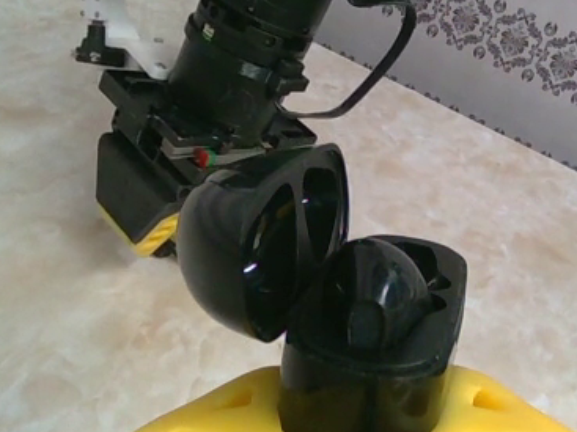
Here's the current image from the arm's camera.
* **Euclidean distance the spot at <68, 181> to the glossy black charging case at <373, 355>:** 381mm
* **measured distance the spot at <249, 244> to the spot at <148, 194>:** 245mm
* **viewer distance to the glossy black charging case at <373, 355>:** 70mm
